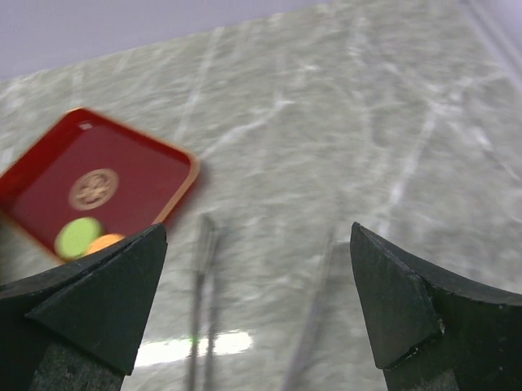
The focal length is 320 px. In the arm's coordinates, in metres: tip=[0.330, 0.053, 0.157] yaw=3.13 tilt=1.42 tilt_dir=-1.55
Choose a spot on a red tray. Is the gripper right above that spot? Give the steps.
Red tray: pixel (93, 166)
Spot straight below the gripper: (297, 302)
Gap right in the picture: about -0.246 m
Gap up in the picture: about 0.171 m
Picture right, in the arm's axes = (cos(yaw), sin(yaw)) = (cos(3.13), sin(3.13)) = (-1.000, 0.012)
Picture up, in the arm's axes = (-sin(yaw), cos(yaw)) = (-0.012, -1.000)
Move = gap right * picture right + gap up * picture up = -0.246 * (-1.000, 0.012) + 0.171 * (-0.012, -1.000) = (0.244, -0.174) m
Target = tip + move = (0.330, 0.053) + (0.244, -0.174) = (0.574, -0.121) m
Distance to move = sqrt(0.244^2 + (-0.174)^2) = 0.300 m
Lined up (within 0.02 m)? 0.300 >= 0.02, so no
